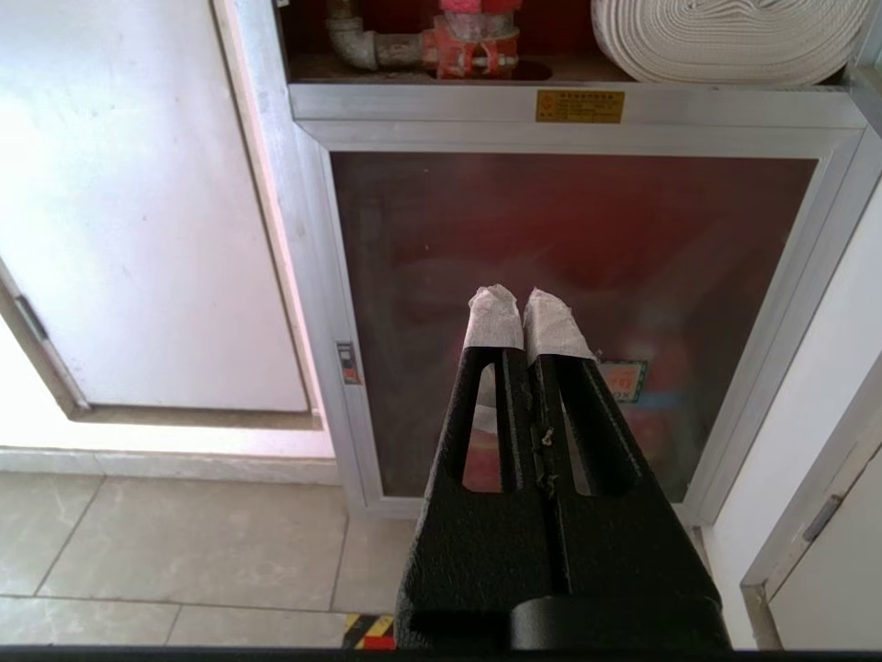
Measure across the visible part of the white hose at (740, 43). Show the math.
Real size ≈ 26.4 cm
Endpoints: (599, 43), (856, 43)
Size in the image = 856 - 599 = 257 px
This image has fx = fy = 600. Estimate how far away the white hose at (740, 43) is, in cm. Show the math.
Depth = focal length * real size / size in the image = 600 * 26.4 / 257 = 61.6 cm
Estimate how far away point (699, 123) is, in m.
0.645
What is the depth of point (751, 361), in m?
0.871
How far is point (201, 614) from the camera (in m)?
1.163
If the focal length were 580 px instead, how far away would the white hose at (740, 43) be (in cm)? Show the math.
Depth = focal length * real size / size in the image = 580 * 26.4 / 257 = 59.6 cm
